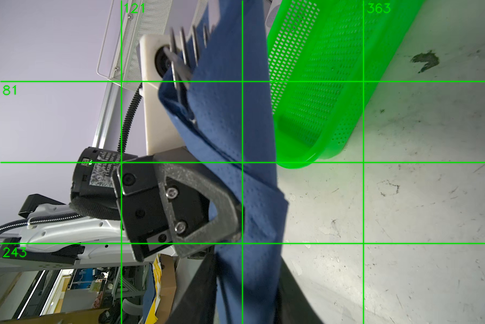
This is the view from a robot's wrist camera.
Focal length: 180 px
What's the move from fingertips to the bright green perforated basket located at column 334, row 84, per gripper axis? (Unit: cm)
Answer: 18.7 cm right; 4.7 cm up; 31.0 cm forward
